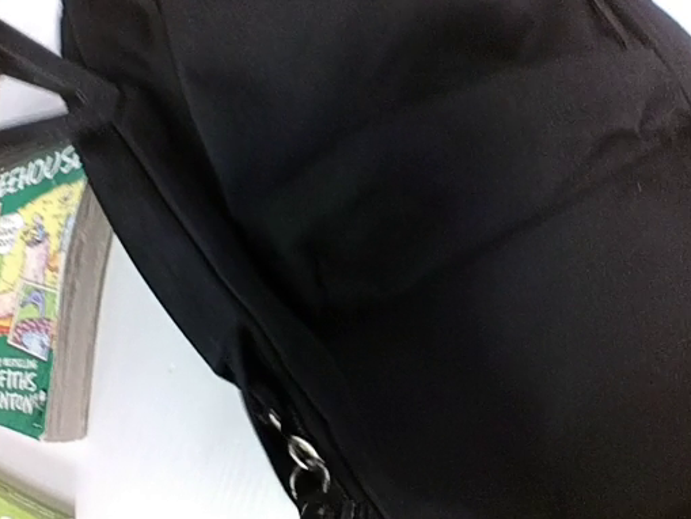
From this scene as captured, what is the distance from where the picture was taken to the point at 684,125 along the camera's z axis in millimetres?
203

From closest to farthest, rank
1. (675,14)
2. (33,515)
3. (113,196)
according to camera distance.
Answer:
(113,196), (33,515), (675,14)

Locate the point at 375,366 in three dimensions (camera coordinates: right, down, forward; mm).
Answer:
(12, 43, 185)

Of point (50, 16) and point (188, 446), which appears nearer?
point (188, 446)

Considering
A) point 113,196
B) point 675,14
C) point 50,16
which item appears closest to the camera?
point 113,196

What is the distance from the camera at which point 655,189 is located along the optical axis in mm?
196

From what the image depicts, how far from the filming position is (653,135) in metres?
0.200

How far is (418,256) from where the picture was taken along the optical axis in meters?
0.189

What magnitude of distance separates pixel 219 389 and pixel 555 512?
0.561 feet

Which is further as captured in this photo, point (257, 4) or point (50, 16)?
point (50, 16)

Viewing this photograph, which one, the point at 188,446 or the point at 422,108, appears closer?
the point at 422,108

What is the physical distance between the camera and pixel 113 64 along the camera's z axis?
0.592 feet

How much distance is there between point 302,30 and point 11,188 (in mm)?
220

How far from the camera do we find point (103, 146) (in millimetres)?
166

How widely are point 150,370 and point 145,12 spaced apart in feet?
0.598

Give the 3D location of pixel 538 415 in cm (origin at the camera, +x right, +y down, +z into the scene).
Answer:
(7.9, 6.3, 17.3)

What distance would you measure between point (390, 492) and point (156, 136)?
167 mm

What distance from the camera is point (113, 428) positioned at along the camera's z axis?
22.7 cm

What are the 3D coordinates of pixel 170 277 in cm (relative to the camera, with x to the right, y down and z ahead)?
(-6.4, 0.6, 16.3)

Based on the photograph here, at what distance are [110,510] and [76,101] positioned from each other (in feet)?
0.695

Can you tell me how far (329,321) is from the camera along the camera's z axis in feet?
0.626

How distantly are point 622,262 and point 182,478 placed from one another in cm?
24.1

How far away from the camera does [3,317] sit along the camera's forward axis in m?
0.227
